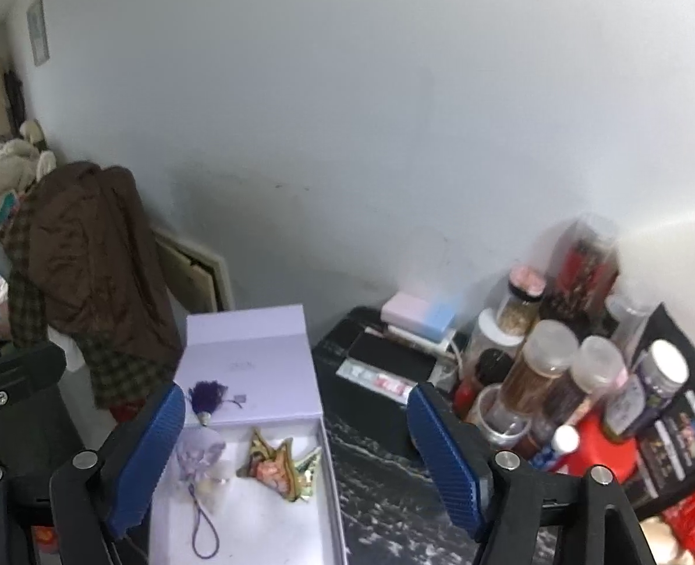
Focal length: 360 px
the spot at pixel column 573, row 227 distance to camera:
41.0 cm
the spot at pixel column 140, row 260 depth (from camera):
81.2 cm
estimated depth of the spot at pixel column 179, row 39:
59.3 cm
farthest of the spot at pixel column 472, row 322 and the spot at pixel column 88, row 478:
The spot at pixel column 472, row 322
straight-line distance the spot at pixel column 140, row 260 to the spot at pixel column 573, row 227:
92.6 cm
